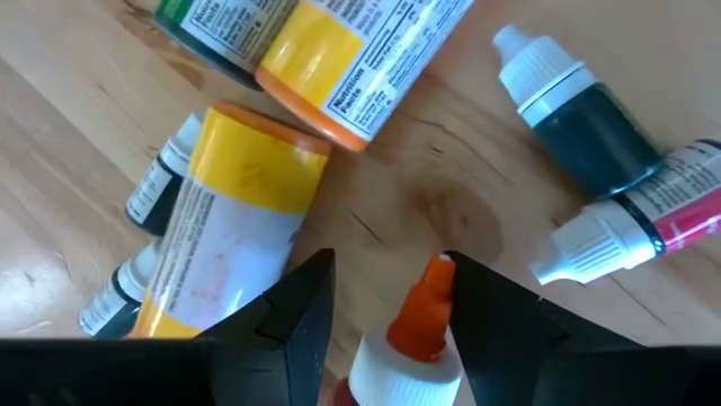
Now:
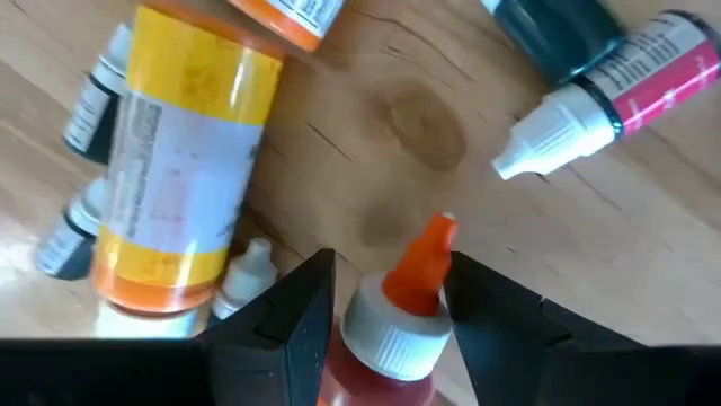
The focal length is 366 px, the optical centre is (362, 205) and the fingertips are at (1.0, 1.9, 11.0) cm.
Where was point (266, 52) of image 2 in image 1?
[316, 151]
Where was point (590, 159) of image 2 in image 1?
[633, 272]
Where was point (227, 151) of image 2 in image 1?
[269, 236]
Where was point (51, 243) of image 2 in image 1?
[96, 303]
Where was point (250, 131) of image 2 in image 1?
[293, 218]
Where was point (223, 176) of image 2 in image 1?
[263, 258]
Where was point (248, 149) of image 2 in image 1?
[289, 234]
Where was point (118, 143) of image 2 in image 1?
[174, 222]
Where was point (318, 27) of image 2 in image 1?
[369, 133]
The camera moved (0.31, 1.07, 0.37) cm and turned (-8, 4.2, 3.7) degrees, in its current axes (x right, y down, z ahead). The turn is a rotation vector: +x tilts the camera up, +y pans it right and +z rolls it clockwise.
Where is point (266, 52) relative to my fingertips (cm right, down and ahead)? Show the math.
Match in image 1: (316, 151)
Lens distortion: small
Without the rotation = (316, 151) rotated by (8, -4.2, -3.7) degrees = (281, 100)
Parallax in y = 100 - 52 = 48 px
Pixels from centre = 100 - 205 = -105 px
Depth = (focal length · move down - pixels from centre · move ahead) / parallax = (366 · 1.07 - (-105) · 0.37) / 48 = (391.62 - (-38.85)) / 48 = 430.47 / 48 = 9.0 cm
Right of the camera = (x - centre x) · depth / focal length = (266 - 362) · 9.0 / 366 = -2.4 cm
Down from the camera = (y - centre y) · depth / focal length = (52 - 205) · 9.0 / 366 = -3.8 cm
Offset = (right, down, depth) - fingertips = (-2.4, -3.8, 9.0) - (1.0, 1.9, 11.0) = (-3.4, -5.7, -2.0) cm
Would the fingertips close on that exact spot? no
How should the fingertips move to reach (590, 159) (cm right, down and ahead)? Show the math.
Match in image 1: (633, 272)
Lens distortion: small
Without the rotation = (633, 272) rotated by (8, -4.2, -3.7) degrees = (593, 203)
Parallax in y = 203 - 159 = 44 px
Pixels from centre = 203 - 205 = -2 px
Depth = (focal length · move down - pixels from centre · move ahead) / parallax = (366 · 1.07 - (-2) · 0.37) / 44 = (391.62 - (-0.74)) / 44 = 392.36 / 44 = 8.9 cm
Right of the camera = (x - centre x) · depth / focal length = (590 - 362) · 8.9 / 366 = 5.5 cm
Down from the camera = (y - centre y) · depth / focal length = (159 - 205) · 8.9 / 366 = -1.1 cm
Offset = (right, down, depth) - fingertips = (5.5, -1.1, 8.9) - (1.0, 1.9, 11.0) = (4.5, -3.0, -2.1) cm
Would the fingertips close on that exact spot? no
